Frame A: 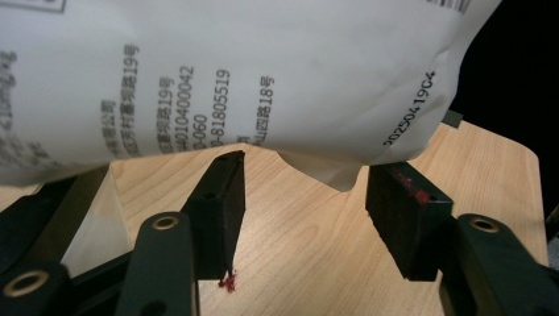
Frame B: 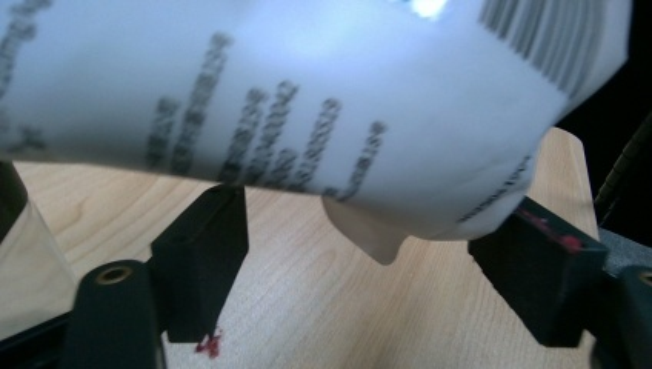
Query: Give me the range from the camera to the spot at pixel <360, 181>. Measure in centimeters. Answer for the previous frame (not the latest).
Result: about 23 centimeters
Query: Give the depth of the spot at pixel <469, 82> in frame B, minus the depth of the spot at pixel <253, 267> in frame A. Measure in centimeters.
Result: -11 centimeters
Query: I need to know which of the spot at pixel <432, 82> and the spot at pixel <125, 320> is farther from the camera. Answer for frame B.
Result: the spot at pixel <125, 320>
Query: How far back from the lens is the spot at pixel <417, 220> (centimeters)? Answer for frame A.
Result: about 7 centimeters
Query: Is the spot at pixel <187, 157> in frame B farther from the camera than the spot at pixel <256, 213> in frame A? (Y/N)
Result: N
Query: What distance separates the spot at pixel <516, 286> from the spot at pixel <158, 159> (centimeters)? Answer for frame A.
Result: about 21 centimeters
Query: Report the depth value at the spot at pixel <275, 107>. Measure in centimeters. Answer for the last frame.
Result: about 3 centimeters
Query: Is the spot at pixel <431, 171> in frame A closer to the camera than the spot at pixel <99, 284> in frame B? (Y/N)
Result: N
